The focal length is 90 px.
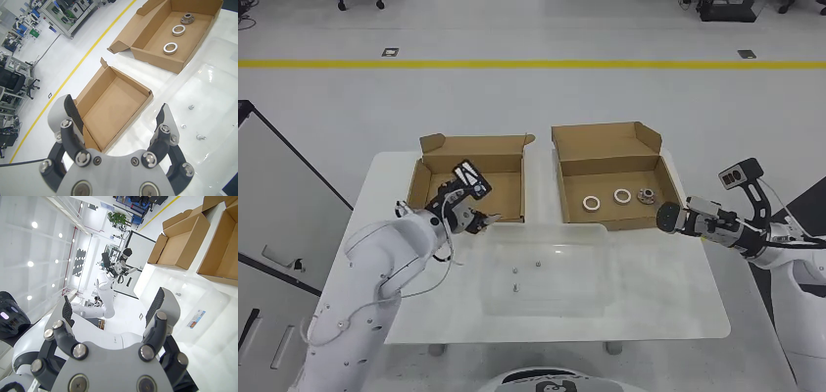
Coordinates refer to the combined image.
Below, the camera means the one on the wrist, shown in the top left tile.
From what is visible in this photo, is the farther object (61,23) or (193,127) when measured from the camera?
(61,23)

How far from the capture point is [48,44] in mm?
3196

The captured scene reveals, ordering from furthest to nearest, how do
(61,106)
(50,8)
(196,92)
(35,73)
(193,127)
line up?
(35,73) > (50,8) > (196,92) > (193,127) > (61,106)

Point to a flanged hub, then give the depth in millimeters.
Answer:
(187,19), 334 millimeters

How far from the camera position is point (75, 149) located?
67 mm

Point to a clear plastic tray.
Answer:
[204,89]

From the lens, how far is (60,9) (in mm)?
2036

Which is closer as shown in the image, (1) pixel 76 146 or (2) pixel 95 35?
(1) pixel 76 146

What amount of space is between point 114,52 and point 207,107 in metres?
0.494

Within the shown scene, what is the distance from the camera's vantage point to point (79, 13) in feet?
7.314

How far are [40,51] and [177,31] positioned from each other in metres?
4.731

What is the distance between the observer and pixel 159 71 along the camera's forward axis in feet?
1.132

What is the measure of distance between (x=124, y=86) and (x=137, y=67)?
0.105 meters

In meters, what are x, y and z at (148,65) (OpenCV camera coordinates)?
(0.138, -0.144, 0.377)

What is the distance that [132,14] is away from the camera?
164.0 centimetres

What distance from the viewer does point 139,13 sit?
21.55 inches

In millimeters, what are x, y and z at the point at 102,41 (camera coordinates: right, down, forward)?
(-271, -1190, 1784)

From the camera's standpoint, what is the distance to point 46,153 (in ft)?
4.984

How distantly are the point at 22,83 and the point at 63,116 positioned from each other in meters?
3.304
